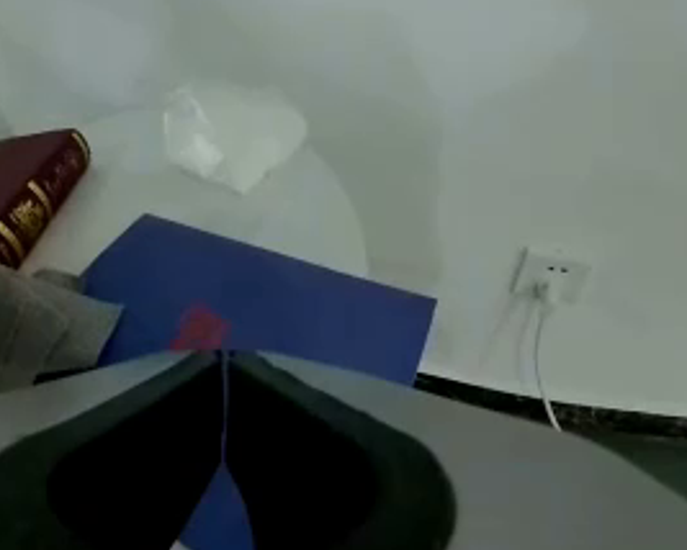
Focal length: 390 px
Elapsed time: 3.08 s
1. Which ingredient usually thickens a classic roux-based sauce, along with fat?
Flour
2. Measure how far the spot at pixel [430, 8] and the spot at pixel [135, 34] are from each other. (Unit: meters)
0.38
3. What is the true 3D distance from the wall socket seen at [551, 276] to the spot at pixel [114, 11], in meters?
0.67
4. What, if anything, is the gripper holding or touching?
Not clear; its tips are by a small red patch on a blue sheet
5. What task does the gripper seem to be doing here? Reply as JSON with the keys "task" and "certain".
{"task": "reaching toward or handling something on a table", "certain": false}
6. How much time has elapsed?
3.08 s
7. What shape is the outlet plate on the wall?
Roughly rectangular
